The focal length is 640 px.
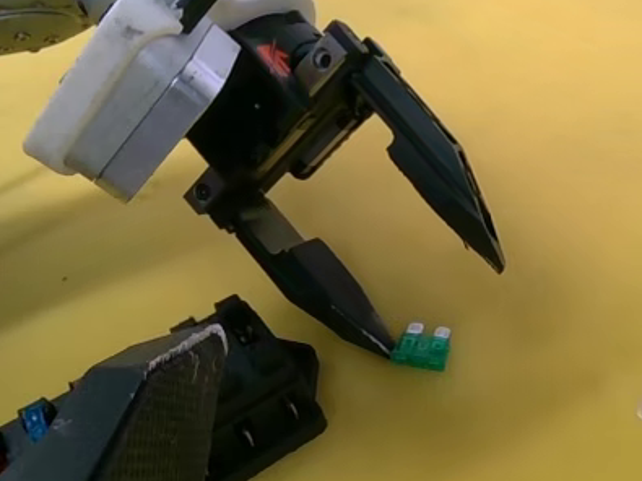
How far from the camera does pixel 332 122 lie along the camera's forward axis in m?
0.217

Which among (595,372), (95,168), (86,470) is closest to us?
(86,470)

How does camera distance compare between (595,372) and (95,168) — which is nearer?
(95,168)

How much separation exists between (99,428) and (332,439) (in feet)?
0.450

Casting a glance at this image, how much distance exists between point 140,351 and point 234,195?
0.136 m

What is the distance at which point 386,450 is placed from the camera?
0.617ft

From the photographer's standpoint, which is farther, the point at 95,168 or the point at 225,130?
the point at 225,130

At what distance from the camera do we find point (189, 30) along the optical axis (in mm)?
148

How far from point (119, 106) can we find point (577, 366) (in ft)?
0.491

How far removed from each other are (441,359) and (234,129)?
9.7cm

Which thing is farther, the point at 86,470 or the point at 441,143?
the point at 441,143

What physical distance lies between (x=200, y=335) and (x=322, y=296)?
0.387ft

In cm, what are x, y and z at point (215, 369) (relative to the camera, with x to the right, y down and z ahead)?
(-1.6, 2.0, 9.9)

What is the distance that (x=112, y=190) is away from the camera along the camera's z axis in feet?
0.515

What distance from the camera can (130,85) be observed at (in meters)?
0.143

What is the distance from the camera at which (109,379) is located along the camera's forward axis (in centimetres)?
7.4

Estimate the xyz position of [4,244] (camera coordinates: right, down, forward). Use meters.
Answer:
(-0.138, 0.003, 0.297)

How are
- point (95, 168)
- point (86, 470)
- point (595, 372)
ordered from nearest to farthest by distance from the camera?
point (86, 470) < point (95, 168) < point (595, 372)

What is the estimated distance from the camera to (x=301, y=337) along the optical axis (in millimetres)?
226

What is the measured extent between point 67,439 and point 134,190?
0.098m

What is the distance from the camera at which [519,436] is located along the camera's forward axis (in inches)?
7.15

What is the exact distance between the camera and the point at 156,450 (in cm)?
7.5

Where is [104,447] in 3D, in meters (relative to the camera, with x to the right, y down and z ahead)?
(-0.021, 0.020, 0.064)
